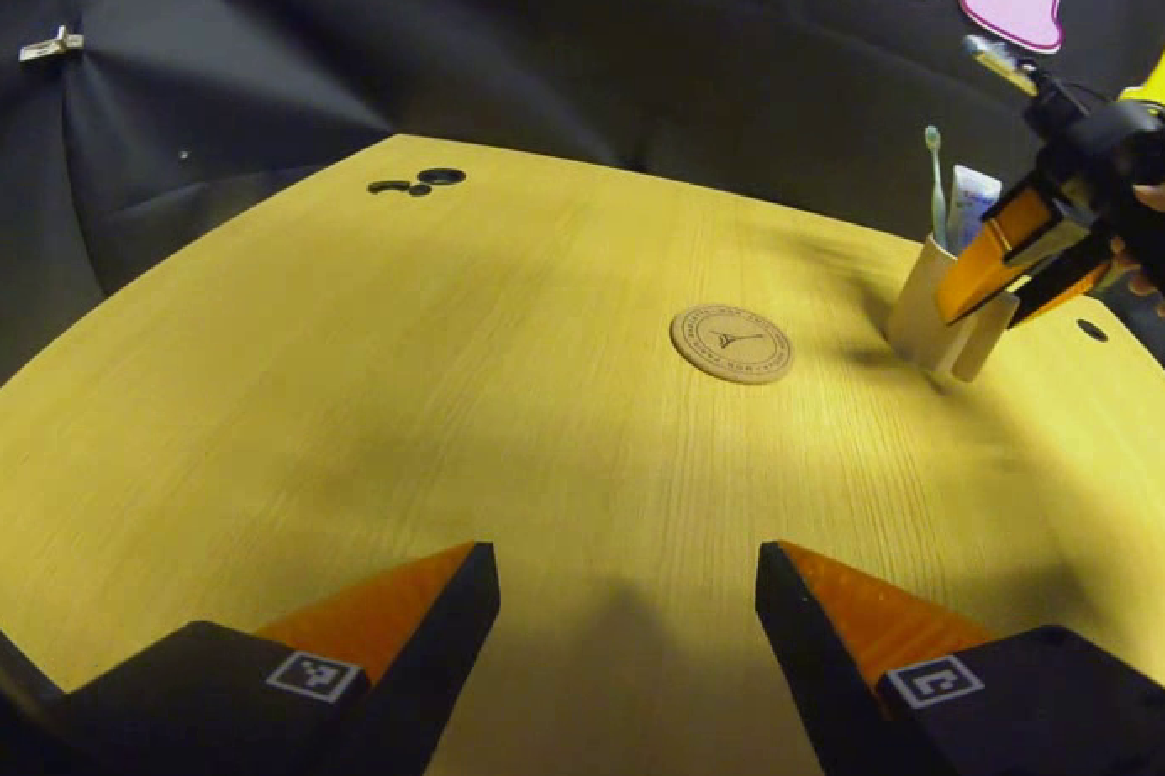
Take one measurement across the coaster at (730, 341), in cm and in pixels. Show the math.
Physical size ≈ 8.9 cm
Opposite edges: (669, 328), (793, 359)
Size in pixels = √((793 − 669)² + (359 − 328)²) = 128 px
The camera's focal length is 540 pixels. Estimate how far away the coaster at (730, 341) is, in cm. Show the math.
Distance = focal length × physical size ÷ size in pixels = 540 × 8.9 ÷ 128 = 37.5 cm
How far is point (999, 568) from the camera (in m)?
0.22
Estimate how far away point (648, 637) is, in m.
0.18
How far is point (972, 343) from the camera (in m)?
0.35
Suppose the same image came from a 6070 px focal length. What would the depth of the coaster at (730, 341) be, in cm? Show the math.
Distance = focal length × physical size ÷ size in pixels = 6070 × 8.9 ÷ 128 = 422.1 cm
